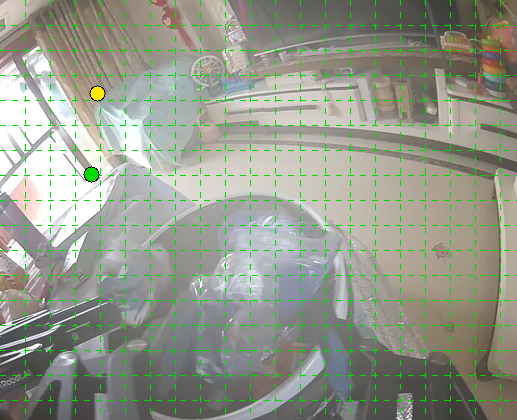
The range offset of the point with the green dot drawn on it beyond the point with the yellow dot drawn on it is 10.7 in.
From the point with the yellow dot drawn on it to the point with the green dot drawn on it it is 30.7 in.
